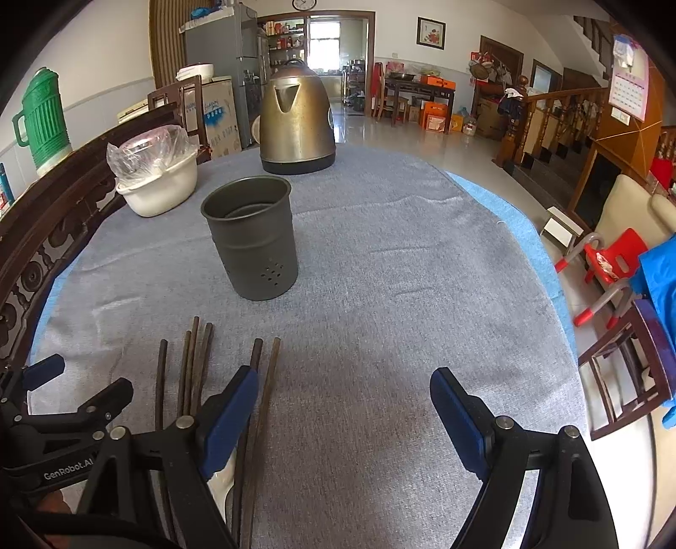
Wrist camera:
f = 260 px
If you measured straight from the point at (246, 346) to the point at (312, 137) with a ruler, what would you get? Reply in plain English.
Answer:
Estimated: 39.8 cm.
Tell me the distance from the viewpoint to the point at (128, 346). Reply in plain English.
Answer:
Maybe 19.8 cm.
Where in the image do you see a grey metal holder, and how far from the camera (in centimeters)? Don't guess: give "missing" if it isn't shown.
Answer:
(251, 240), 19.4 cm
